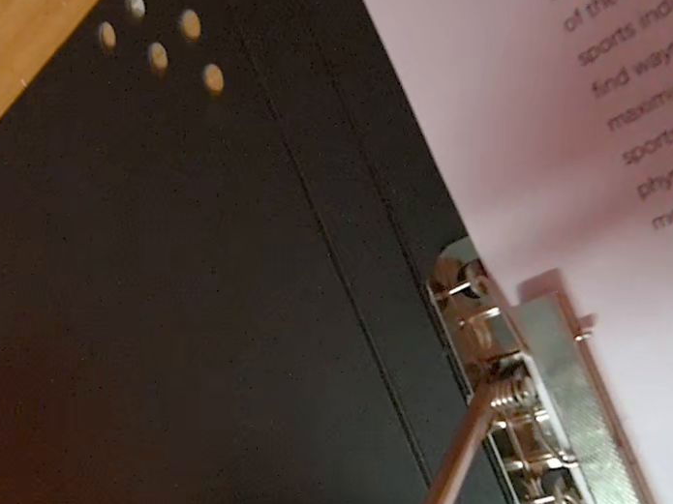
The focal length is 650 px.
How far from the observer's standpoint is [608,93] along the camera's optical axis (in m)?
0.13

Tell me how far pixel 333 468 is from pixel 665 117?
0.390 feet

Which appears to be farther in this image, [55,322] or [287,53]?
[55,322]

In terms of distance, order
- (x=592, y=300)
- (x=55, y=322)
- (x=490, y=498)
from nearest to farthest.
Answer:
(x=592, y=300) → (x=490, y=498) → (x=55, y=322)

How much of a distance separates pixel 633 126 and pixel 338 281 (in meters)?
0.08

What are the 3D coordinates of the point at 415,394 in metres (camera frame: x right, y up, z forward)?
(0.020, -0.034, 0.164)

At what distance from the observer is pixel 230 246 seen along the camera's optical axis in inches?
7.48

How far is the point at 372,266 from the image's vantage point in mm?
165

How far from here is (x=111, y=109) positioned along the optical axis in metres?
0.21

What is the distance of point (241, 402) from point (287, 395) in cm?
1.9

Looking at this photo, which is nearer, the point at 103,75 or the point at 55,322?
the point at 103,75

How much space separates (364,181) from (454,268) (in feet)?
0.10

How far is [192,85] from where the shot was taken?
0.19 m

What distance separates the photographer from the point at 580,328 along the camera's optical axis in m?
0.14

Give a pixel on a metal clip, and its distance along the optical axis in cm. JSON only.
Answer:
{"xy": [563, 452], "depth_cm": 14.5}

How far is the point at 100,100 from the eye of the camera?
0.686 feet

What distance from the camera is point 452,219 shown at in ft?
0.50

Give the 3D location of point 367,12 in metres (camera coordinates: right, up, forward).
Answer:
(0.007, 0.051, 0.154)
